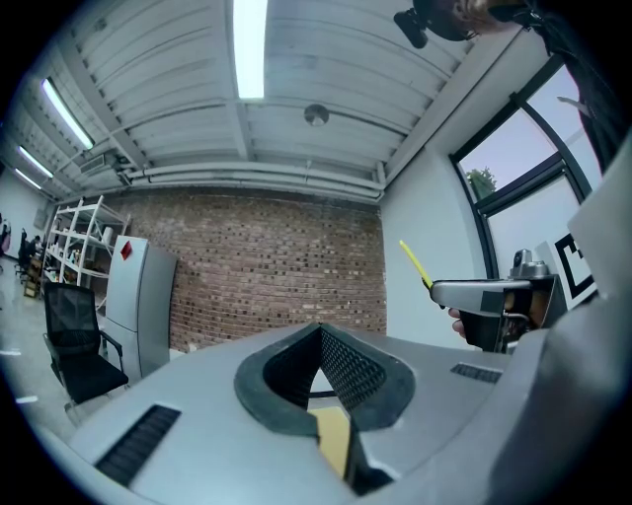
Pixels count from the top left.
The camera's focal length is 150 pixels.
<question>How far away from the viewer does the point at (426, 238) sit? (Unit: feet) A rough figure will do.</question>
<answer>~4 feet.</answer>
<question>Depth to the point at (326, 134), please. (Unit: feet) A rough figure will do.</question>
<answer>~5 feet.</answer>
<question>How much distance separates the camera from the point at (412, 300)? (Unit: feet) A rough figure will do.</question>
<answer>~4 feet.</answer>
